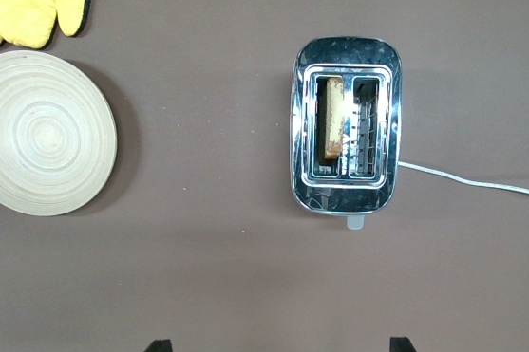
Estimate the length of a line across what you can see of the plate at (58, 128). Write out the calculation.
True size ≈ 29.4 cm
Edge pixels: (58, 58), (58, 213)
Size in pixels = 213 - 58 = 155 px
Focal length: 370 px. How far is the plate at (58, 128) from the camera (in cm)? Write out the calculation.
Depth = focal length · true size / size in pixels = 370 · 29.4 / 155 = 70.2 cm
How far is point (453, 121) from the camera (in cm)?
68.1
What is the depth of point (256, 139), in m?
0.702
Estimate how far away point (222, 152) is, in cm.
70.8
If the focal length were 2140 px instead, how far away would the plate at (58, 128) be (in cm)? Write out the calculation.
Depth = focal length · true size / size in pixels = 2140 · 29.4 / 155 = 405.9 cm
